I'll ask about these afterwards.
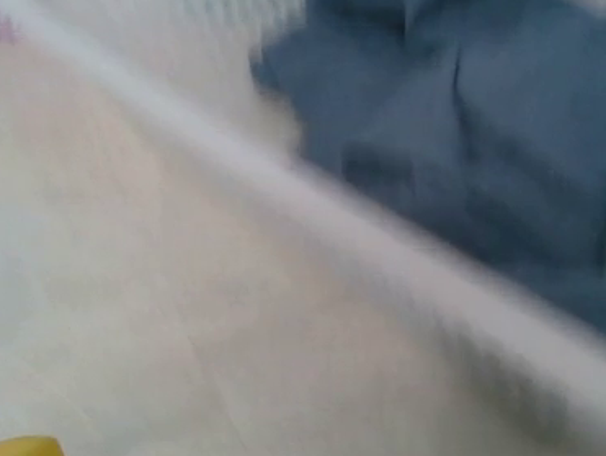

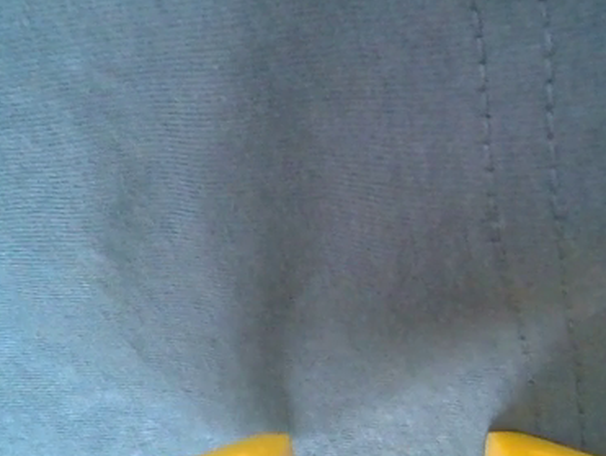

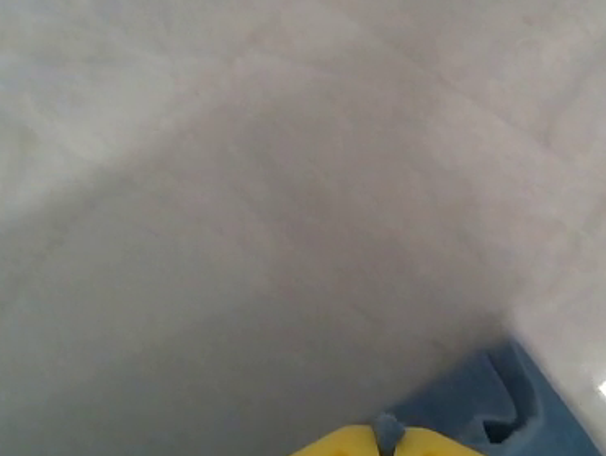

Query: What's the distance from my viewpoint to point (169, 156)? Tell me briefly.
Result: Maybe 0.153 m.
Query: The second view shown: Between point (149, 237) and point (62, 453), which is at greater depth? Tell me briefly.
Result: Point (62, 453) sits farther back.
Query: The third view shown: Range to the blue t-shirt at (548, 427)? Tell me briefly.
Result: Around 0.156 m.
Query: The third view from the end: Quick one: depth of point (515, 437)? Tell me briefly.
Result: Around 0.223 m.
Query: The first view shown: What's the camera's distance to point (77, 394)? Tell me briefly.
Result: 0.265 m, roughly.
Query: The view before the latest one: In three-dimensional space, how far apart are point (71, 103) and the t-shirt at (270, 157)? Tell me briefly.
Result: Roughly 0.026 m in a straight line.
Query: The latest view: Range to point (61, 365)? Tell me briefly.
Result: 0.168 m.
